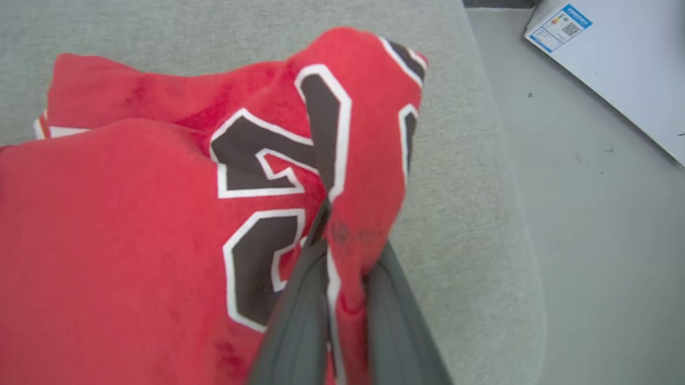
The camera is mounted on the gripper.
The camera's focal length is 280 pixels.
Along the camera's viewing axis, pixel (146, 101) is 5.2 in out.
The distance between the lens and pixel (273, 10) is 6.7 in.
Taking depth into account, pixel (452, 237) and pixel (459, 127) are 3.0 in apart.
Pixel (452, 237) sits 6.9 in from the camera.
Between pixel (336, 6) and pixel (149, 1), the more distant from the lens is pixel (336, 6).
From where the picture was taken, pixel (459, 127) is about 7.4 in away.
